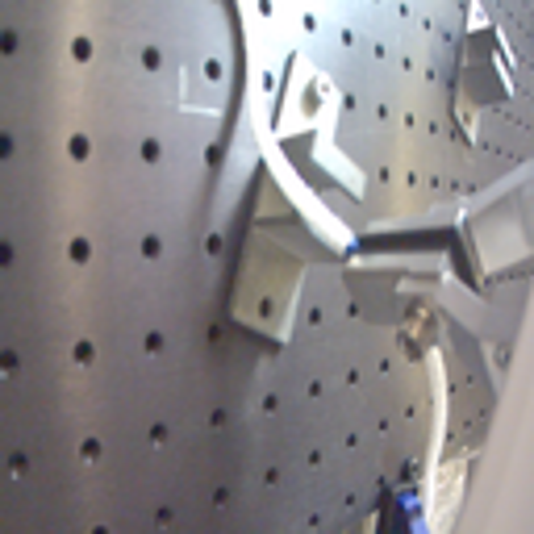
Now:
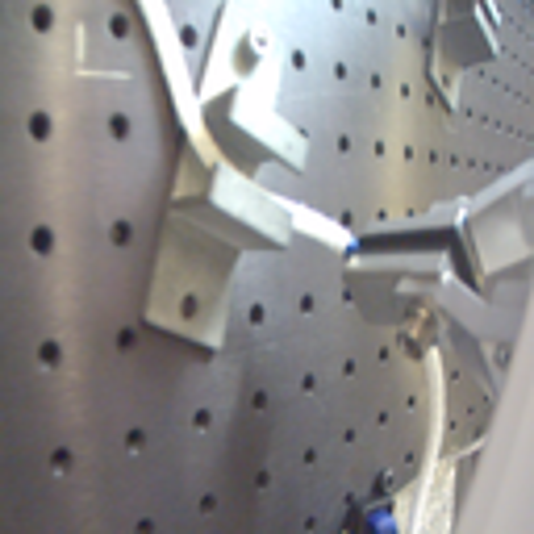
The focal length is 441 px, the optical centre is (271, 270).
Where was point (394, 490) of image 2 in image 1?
[418, 476]
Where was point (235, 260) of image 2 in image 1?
[300, 271]
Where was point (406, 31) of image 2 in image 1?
[435, 75]
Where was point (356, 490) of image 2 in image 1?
[387, 474]
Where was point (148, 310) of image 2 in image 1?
[234, 310]
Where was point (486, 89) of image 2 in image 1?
[501, 125]
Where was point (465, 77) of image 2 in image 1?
[482, 114]
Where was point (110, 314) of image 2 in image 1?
[203, 312]
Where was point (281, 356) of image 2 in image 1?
[332, 353]
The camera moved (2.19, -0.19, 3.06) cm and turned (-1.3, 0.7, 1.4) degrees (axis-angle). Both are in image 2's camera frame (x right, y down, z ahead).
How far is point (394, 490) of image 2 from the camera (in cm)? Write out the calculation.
Match in image 1: (418, 476)
Lens distortion: too large to triangulate
Estimated depth ≈ 21.4 cm
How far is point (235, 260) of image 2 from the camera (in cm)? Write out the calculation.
Match in image 1: (300, 271)
Lens distortion: small
With the camera's turn undone = (300, 271) rotated by (1.3, -0.7, -1.4) degrees = (294, 260)
Parallax in x = 294 − 235 = 59 px
Pixels from centre = 294 − 271 = 23 px
Depth = (focal length × move right − pixels from centre × move ahead) ÷ parallax = (441 × 2.19 − 23 × 3.06) ÷ 59 = (965.79 − 70.38) ÷ 59 = 895.41 ÷ 59 = 15.2 cm
